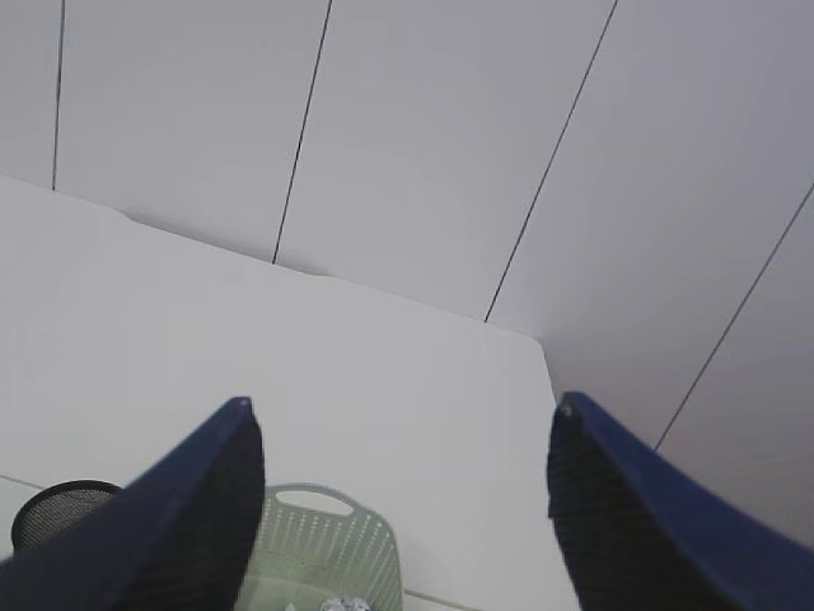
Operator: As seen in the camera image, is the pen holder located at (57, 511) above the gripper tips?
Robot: No.
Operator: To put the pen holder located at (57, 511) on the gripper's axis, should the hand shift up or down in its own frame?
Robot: Move the gripper down.
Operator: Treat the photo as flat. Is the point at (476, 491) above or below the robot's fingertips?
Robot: The point at (476, 491) appears below the robot's fingertips in the photo.
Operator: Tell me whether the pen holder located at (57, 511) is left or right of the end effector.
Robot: Pretty sure it's left.
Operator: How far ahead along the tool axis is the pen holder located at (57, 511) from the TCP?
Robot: Estimated 10.1 inches.
